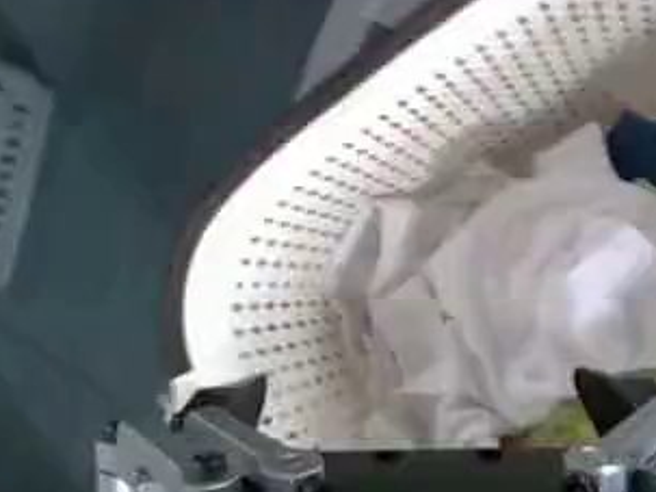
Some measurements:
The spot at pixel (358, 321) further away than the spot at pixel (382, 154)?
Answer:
yes
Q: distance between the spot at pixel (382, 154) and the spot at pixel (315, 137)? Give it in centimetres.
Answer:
approximately 5.6 cm
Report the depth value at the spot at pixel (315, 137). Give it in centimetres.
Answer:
approximately 34.7 cm
